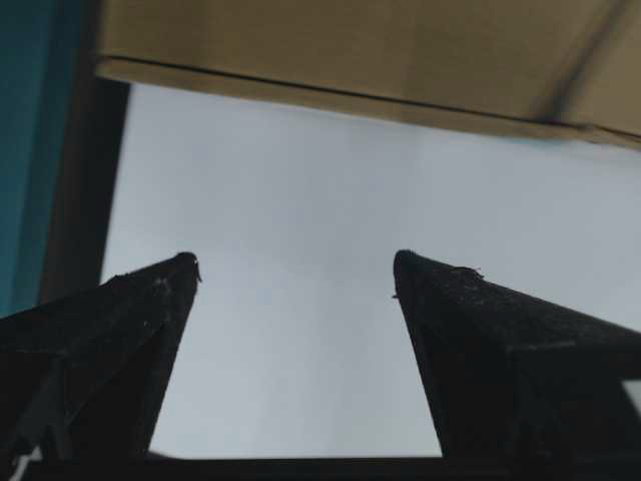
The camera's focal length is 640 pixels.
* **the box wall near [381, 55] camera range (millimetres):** 163
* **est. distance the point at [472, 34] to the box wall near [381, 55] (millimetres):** 23
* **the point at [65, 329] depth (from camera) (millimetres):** 96
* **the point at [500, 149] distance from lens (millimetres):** 228
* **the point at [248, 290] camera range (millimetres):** 256
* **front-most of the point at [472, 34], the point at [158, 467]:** point at [158, 467]
